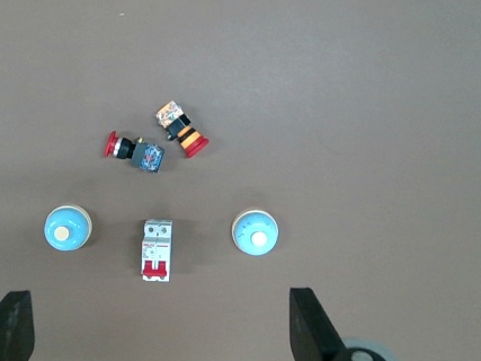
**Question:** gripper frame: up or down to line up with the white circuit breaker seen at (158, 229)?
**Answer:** down

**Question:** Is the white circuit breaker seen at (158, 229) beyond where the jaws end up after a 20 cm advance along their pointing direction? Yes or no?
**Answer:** Yes

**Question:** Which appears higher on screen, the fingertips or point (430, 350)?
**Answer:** The fingertips

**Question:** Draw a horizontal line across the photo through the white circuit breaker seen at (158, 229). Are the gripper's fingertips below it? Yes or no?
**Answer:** Yes

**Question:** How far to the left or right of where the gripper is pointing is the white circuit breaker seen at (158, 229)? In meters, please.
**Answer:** left 0.027

